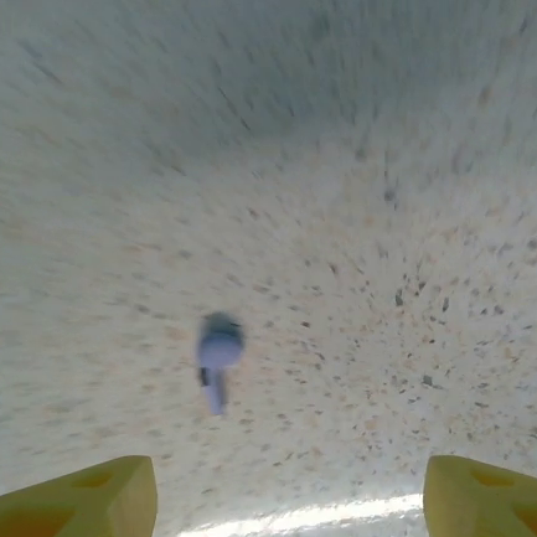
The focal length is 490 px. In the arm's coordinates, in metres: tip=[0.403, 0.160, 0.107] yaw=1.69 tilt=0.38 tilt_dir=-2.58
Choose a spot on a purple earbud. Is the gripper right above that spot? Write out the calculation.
Purple earbud: pixel (216, 357)
Where the gripper would land: (329, 365)
Offset right in the image ≈ -0.040 m
Offset up in the image ≈ 0.004 m
Image right, in the arm's axes = (cos(yaw), sin(yaw)) = (cos(1.69), sin(1.69)) = (-0.119, 0.993)
Image up, in the arm's axes = (-sin(yaw), cos(yaw)) = (-0.993, -0.119)
Move = offset right × image right + offset up × image up = -0.040 × (-0.119, 0.993) + 0.004 × (-0.993, -0.119) = (0.001, -0.040) m
New position = tip + move = (0.403, 0.160) + (0.001, -0.040) = (0.404, 0.120) m
Length of the move = √(0.001² + (-0.040)²) = 0.040 m
Lined up (within 0.02 m)? 0.040 ≥ 0.02, so no
